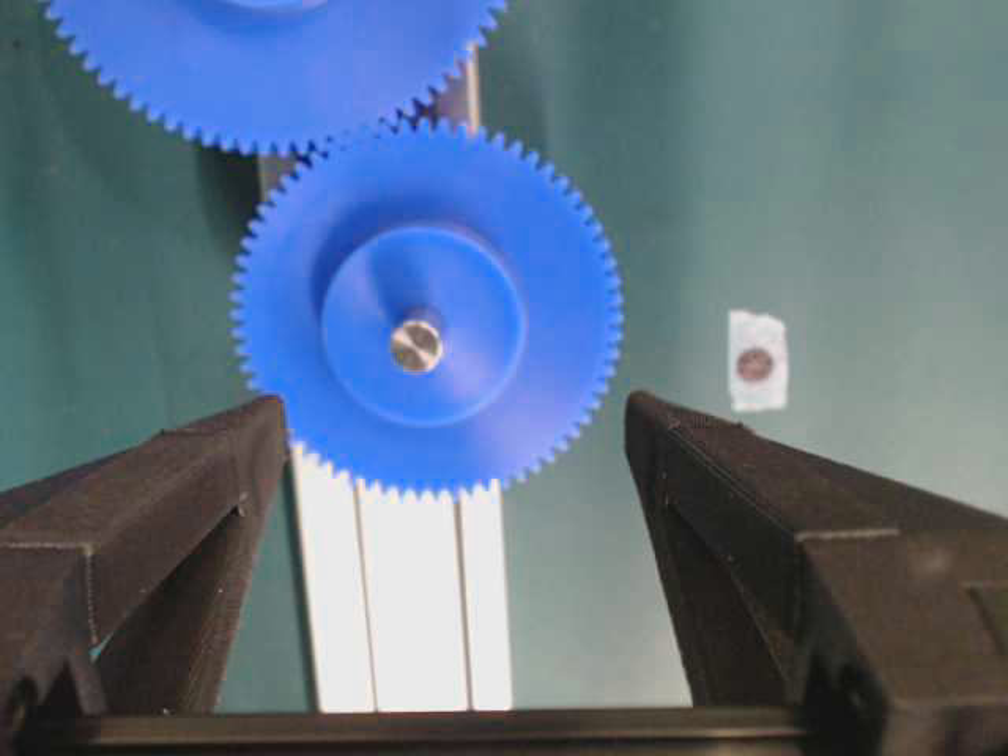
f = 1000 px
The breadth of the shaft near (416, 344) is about 1.3 cm.
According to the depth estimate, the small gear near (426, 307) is 24.9 cm from the camera.
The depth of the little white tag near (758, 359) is 31.7 cm.
